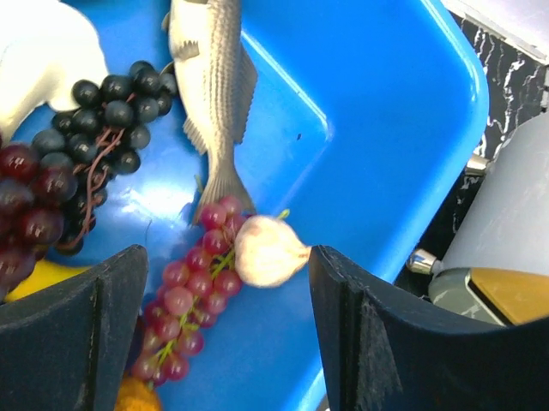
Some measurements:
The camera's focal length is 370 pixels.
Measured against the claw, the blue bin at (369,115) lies right.
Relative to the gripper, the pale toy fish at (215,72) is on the left.
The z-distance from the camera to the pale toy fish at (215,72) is 0.264 metres.
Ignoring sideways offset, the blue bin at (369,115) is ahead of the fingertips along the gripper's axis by 0.164 metres.
